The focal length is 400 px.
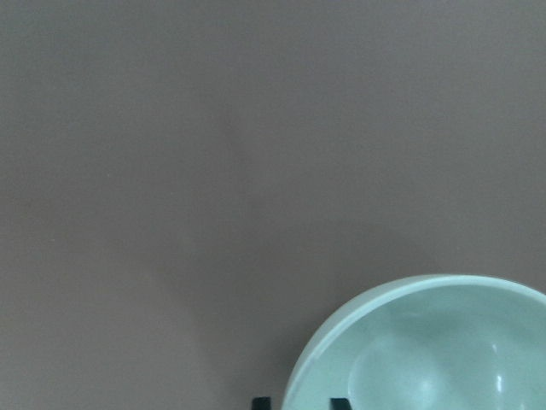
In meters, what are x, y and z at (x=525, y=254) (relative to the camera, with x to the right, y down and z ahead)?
(0.127, 0.024, 0.200)

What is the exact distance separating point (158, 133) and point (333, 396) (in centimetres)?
14.9

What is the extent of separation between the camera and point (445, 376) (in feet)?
0.640

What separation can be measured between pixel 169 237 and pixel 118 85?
7.5 centimetres

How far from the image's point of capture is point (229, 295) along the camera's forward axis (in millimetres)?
194

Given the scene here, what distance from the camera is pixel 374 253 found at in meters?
0.196

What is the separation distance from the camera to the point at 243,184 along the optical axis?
0.191 m

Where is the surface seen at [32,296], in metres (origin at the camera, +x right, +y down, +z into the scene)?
(-0.115, 0.043, 0.189)

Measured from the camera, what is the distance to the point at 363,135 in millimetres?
192

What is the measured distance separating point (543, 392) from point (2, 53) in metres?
0.297

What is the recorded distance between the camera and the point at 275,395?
0.649 feet

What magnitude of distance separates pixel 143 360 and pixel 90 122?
0.383ft

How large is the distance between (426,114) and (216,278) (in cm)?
12.9

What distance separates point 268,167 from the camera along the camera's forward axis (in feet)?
0.626

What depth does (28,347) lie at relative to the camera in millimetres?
190

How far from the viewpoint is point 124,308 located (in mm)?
191

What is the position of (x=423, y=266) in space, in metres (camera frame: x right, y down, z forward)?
(0.075, 0.030, 0.197)

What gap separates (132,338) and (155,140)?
96 mm
